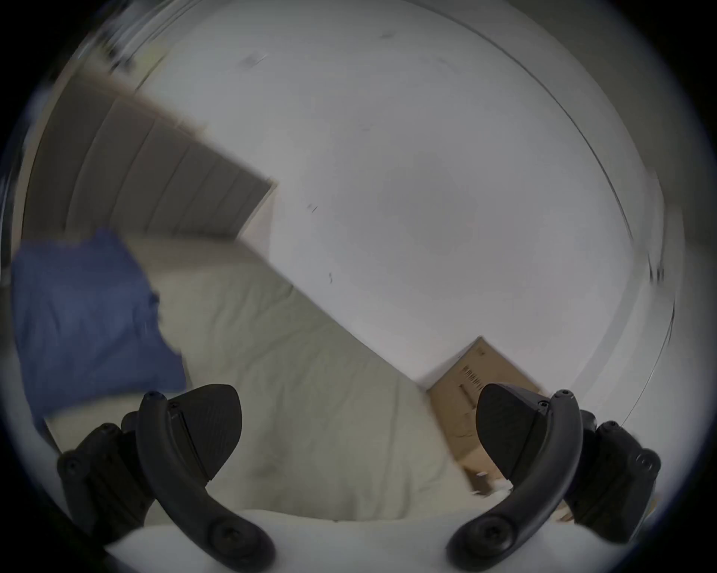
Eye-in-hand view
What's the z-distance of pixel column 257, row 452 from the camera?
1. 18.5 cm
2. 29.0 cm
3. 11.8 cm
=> 2.
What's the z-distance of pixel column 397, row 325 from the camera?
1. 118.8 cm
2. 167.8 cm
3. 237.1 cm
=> 1.
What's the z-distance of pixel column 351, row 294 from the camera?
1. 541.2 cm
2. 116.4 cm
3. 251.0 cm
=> 2.
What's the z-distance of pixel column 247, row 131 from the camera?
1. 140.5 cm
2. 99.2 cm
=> 2.
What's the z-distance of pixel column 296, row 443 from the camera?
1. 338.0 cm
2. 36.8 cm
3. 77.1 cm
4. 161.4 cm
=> 2.
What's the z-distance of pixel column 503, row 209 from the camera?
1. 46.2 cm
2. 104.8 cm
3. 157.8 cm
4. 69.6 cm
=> 2.
